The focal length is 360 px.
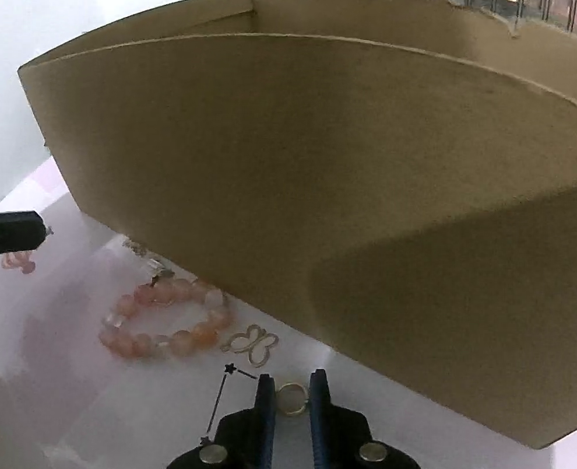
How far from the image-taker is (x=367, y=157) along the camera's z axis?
67 millimetres

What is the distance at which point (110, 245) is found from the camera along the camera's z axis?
19.1 cm

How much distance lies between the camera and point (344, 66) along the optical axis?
57mm

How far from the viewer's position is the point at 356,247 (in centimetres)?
8.6

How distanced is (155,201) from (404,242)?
0.101m

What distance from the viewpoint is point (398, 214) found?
71 millimetres

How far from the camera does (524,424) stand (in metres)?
0.087

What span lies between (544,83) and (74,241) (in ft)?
1.071

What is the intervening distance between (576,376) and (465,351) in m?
0.033

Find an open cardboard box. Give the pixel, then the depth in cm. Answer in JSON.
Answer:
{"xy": [409, 203], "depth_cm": 6.8}

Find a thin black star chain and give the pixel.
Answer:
(229, 367)

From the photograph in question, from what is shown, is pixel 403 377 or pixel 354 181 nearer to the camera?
pixel 354 181

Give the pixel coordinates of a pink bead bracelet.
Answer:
[171, 321]

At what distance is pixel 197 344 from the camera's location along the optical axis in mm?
137

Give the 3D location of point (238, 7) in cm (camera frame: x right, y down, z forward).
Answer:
(-4.3, -20.2, 26.8)

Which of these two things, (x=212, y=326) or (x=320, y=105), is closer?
(x=320, y=105)

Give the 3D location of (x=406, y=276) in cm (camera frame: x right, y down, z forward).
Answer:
(2.8, 0.9, 8.2)

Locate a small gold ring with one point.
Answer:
(292, 399)

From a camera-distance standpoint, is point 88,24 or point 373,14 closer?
point 373,14

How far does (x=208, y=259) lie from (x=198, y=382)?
0.050m

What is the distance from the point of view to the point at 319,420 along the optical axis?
8.4 cm
